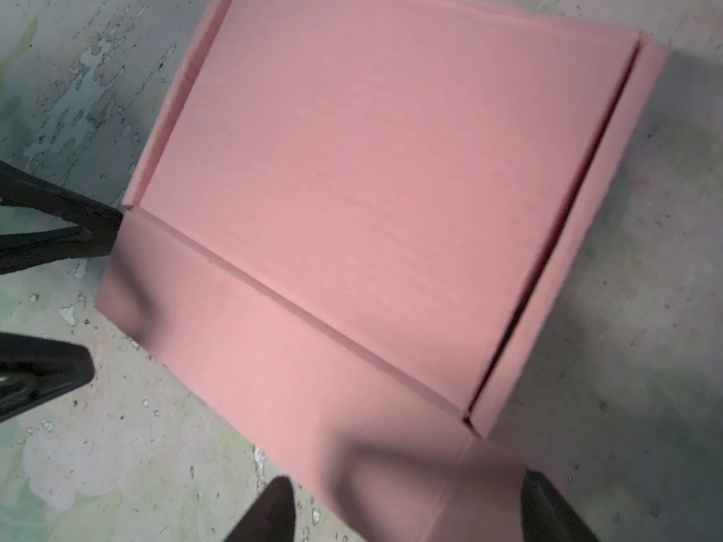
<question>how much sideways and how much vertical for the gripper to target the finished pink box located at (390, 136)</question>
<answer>left 0.2 cm, up 6.9 cm</answer>
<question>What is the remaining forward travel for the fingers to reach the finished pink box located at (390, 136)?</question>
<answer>5.9 cm</answer>
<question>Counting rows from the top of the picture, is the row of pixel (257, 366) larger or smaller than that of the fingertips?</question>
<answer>smaller</answer>
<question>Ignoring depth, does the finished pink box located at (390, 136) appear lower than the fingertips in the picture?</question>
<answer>no</answer>
